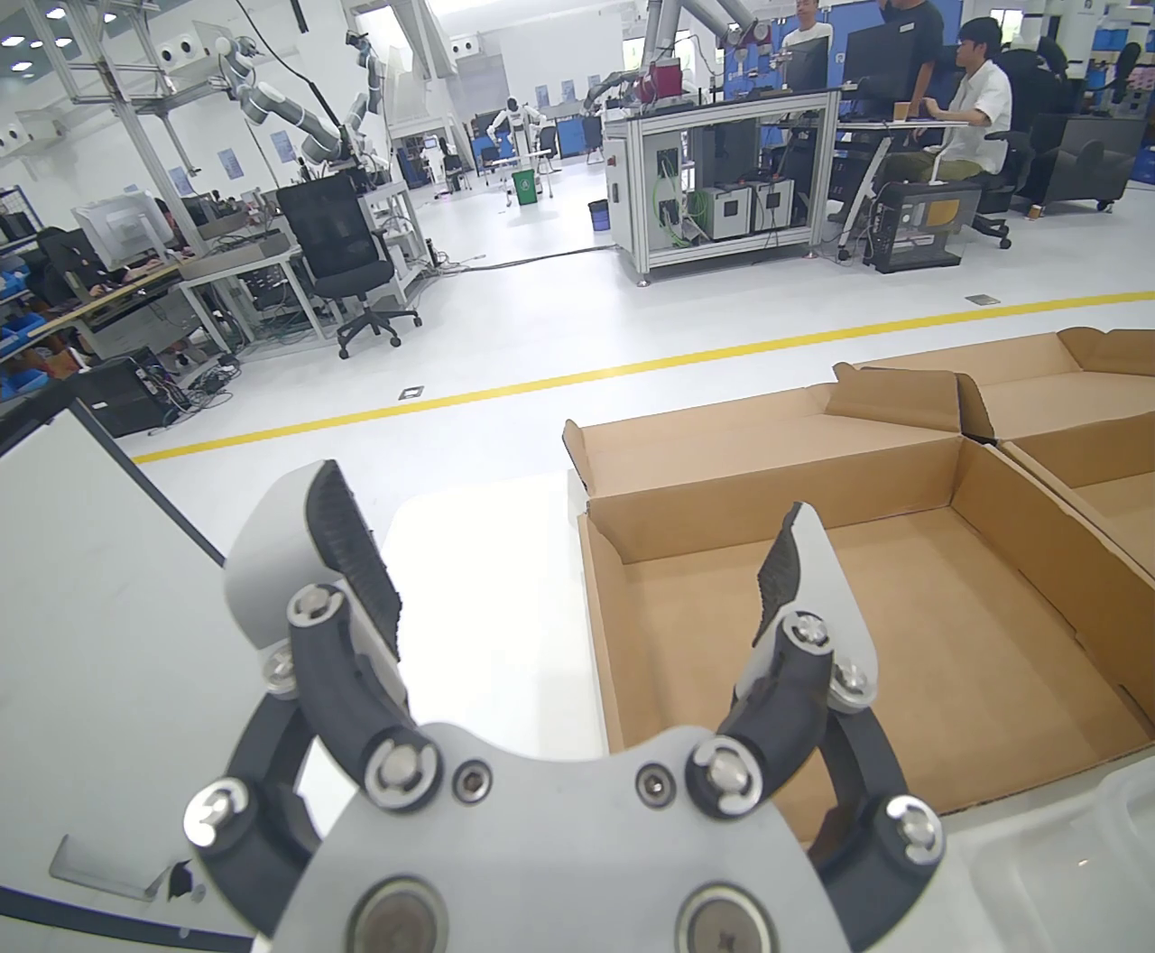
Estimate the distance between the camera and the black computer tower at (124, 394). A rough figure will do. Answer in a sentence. The black computer tower at (124, 394) has a depth from the camera of 250cm.
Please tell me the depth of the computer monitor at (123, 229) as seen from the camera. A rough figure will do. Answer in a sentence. The z-distance from the camera to the computer monitor at (123, 229) is 282cm.
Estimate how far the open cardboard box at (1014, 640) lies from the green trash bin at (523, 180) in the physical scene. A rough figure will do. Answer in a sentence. The straight-line distance between the green trash bin at (523, 180) and the open cardboard box at (1014, 640) is 658cm.
